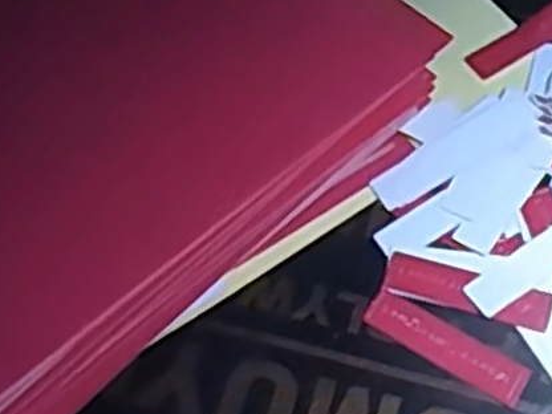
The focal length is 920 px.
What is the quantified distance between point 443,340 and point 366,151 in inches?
3.20

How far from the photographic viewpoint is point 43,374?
293 millimetres

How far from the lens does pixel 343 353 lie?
32.2cm

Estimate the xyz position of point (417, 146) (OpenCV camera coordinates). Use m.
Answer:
(0.055, -0.024, 0.356)

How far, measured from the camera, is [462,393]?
30.8cm

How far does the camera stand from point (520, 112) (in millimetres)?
351

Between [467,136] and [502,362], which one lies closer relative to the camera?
[502,362]

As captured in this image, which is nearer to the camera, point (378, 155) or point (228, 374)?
point (228, 374)

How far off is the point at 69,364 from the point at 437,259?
133mm

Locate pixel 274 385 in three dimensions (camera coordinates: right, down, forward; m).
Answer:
(-0.001, 0.062, 0.319)

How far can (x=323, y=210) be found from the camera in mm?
349

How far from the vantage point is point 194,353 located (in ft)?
1.067

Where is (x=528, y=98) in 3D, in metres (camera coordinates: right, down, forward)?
(0.099, -0.042, 0.354)

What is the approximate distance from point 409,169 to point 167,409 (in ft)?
0.413

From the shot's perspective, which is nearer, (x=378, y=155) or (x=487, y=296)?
(x=487, y=296)

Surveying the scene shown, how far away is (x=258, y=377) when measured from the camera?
320mm

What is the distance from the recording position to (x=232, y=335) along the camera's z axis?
0.328 metres

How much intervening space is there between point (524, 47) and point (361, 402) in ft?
0.531

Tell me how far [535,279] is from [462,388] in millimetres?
48

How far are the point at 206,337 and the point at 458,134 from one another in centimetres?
12.3

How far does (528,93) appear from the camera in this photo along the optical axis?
0.356m
